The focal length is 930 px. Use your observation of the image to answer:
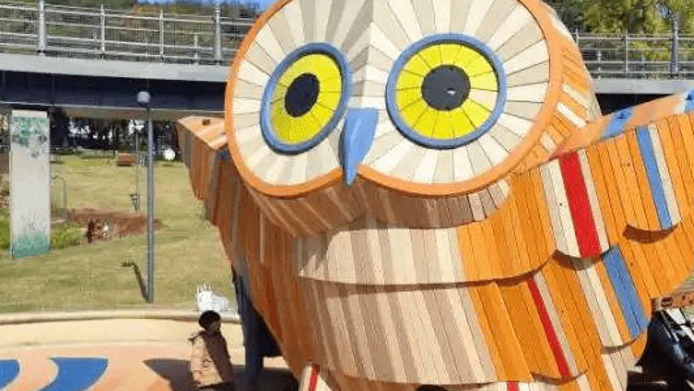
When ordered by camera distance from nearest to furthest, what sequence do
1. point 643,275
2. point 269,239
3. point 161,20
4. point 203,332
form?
1. point 643,275
2. point 269,239
3. point 203,332
4. point 161,20

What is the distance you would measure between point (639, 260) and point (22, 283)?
61.9 feet

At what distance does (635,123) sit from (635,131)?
107 mm

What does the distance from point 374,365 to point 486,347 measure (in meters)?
1.05

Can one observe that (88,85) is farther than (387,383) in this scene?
Yes

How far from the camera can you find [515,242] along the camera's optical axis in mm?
7396

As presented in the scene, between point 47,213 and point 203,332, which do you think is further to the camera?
point 47,213

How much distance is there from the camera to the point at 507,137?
7.45 meters

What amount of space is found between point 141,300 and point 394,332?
14334 mm

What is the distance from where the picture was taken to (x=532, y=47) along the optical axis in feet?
25.2

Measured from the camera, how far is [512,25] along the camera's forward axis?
7.77 metres

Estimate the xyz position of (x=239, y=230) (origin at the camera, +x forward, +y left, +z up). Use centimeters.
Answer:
(942, 104, -35)

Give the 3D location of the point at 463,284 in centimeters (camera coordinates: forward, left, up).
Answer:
(756, -95, -73)

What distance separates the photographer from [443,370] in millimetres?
7709

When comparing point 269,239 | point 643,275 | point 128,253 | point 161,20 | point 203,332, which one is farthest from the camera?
point 161,20

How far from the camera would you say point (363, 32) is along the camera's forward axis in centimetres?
805

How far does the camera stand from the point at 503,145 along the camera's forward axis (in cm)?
743

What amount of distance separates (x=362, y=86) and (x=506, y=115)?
1239 millimetres

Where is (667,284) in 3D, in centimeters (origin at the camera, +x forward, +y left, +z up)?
(738, -263, -73)

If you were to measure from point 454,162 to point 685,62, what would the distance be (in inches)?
1086

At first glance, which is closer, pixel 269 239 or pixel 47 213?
pixel 269 239

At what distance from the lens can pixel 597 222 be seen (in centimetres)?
722

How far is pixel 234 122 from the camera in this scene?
28.8 ft
